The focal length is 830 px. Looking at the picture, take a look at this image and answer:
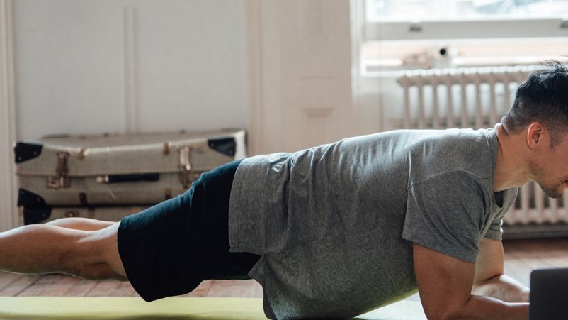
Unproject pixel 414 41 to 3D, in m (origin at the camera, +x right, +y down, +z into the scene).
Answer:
(0.60, -0.54, 3.80)

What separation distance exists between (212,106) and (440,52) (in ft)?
3.49

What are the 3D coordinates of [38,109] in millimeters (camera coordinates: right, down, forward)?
(-1082, -222, 3737)

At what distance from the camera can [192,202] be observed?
188cm

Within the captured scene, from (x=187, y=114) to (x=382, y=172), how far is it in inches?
81.5

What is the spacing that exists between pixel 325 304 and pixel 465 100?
6.00ft

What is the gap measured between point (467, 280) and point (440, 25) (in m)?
2.30

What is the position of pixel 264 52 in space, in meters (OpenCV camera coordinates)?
(-0.08, -0.47, 3.65)

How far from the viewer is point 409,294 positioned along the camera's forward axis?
1.88 meters

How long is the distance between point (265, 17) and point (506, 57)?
1.14 meters

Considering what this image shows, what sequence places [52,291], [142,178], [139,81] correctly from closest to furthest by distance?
[52,291]
[142,178]
[139,81]

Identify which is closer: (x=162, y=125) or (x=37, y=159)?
(x=37, y=159)

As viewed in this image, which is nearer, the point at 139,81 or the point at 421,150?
the point at 421,150

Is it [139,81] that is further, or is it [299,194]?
[139,81]

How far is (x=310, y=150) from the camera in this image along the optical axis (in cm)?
194

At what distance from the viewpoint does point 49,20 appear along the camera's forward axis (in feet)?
12.2

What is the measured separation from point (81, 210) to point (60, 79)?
0.82 meters

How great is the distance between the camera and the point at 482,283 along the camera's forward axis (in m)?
1.95

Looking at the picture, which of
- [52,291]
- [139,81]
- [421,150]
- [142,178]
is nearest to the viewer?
[421,150]

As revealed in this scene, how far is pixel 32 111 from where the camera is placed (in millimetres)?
3741

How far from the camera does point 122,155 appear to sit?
3118 millimetres

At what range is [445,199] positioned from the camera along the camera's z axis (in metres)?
1.66

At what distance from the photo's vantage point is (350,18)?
11.8 feet
